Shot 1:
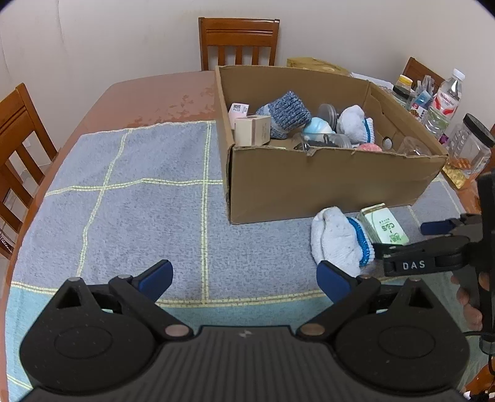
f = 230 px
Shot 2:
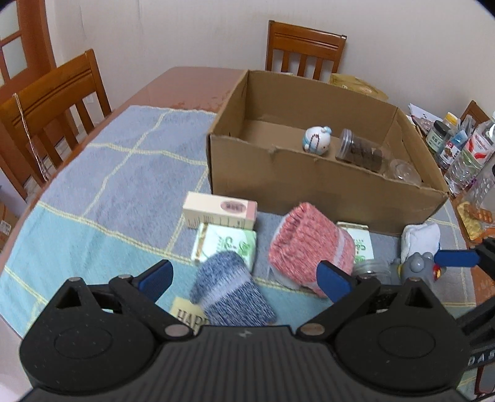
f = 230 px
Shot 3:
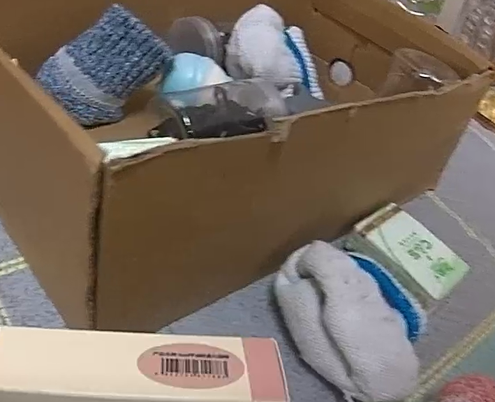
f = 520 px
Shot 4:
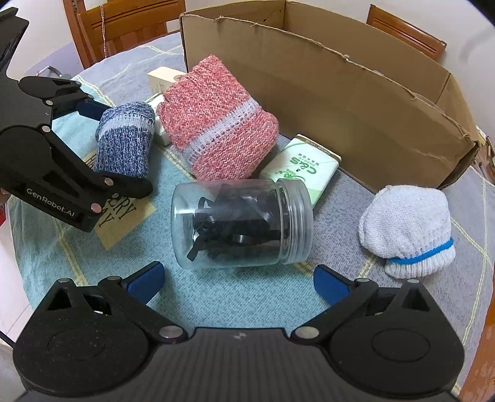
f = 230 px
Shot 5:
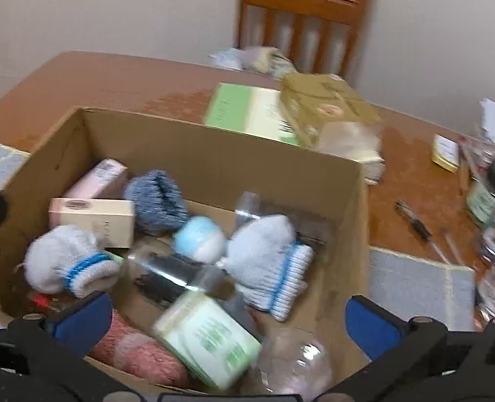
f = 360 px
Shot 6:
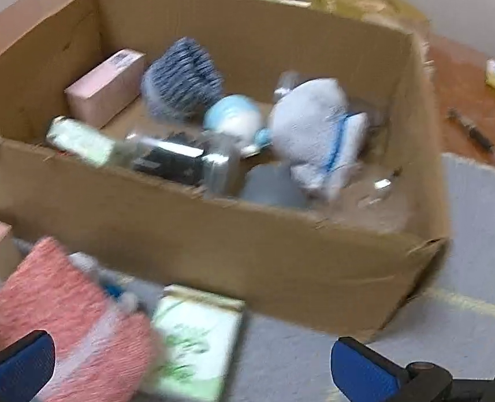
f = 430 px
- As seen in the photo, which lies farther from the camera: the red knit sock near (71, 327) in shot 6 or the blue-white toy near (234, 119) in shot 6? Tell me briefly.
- The blue-white toy is the farther one.
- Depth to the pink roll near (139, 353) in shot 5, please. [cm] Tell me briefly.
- 21.8 cm or so.
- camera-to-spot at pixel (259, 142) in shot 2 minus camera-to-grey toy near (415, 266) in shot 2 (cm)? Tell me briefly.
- 19.9 cm, approximately.
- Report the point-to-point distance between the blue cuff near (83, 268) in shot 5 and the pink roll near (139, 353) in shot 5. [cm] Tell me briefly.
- Best guess: 8.7 cm.
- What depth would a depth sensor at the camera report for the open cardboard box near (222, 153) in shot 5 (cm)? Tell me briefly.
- It's 34.0 cm away.
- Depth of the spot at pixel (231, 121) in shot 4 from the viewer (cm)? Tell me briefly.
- Maybe 13.9 cm.
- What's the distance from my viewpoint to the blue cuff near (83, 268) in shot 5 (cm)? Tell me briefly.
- Roughly 26.1 cm.
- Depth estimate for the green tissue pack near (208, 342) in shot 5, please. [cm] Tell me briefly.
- It's about 23.4 cm away.
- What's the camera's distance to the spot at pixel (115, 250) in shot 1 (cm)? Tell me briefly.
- 22.0 cm.
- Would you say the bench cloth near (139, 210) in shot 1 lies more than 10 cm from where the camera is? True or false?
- true
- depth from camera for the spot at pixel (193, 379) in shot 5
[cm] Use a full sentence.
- The spot at pixel (193, 379) in shot 5 sits about 23.0 cm away.
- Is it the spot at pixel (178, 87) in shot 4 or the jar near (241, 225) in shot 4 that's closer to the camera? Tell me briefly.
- The jar near (241, 225) in shot 4 is the nearer one.
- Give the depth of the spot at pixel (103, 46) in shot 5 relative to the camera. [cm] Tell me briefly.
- Maybe 125.1 cm.
